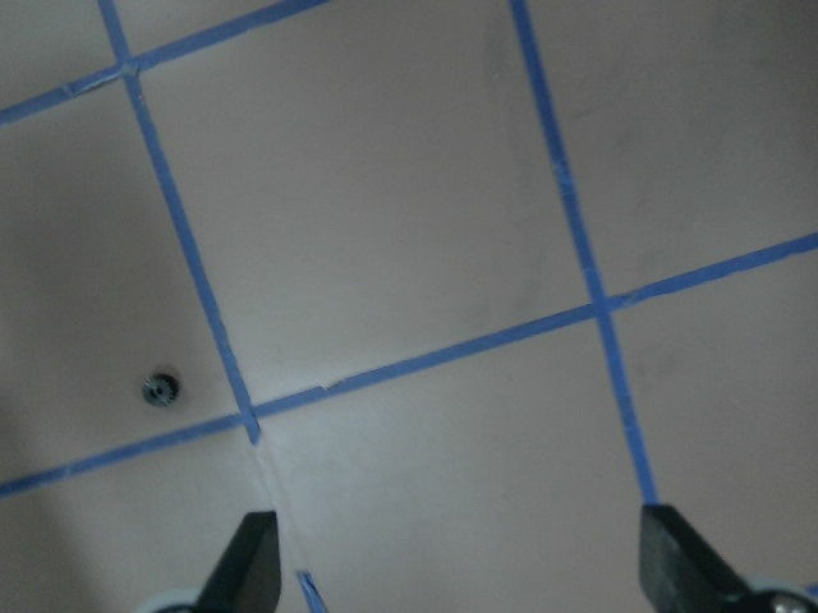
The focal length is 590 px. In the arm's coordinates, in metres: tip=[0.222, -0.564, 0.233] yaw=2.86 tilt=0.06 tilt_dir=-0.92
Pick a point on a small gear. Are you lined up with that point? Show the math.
Small gear: pixel (160, 388)
Going straight down, the gripper lands at: (446, 364)
Gap right in the image ≈ -0.194 m
Gap up in the image ≈ -0.012 m
Image right, in the arm's axes = (cos(yaw), sin(yaw)) = (cos(2.86), sin(2.86)) = (-0.961, 0.278)
Image up, in the arm's axes = (-sin(yaw), cos(yaw)) = (-0.278, -0.961)
Move = gap right × image right + gap up × image up = -0.194 × (-0.961, 0.278) + (-0.012) × (-0.278, -0.961) = (0.190, -0.042) m
Goal = tip + move = (0.222, -0.564) + (0.190, -0.042) = (0.412, -0.606) m
Distance to move = √(0.190² + (-0.042)²) = 0.195 m
Lined up (within 0.02 m)? 0.195 ≥ 0.02, so no
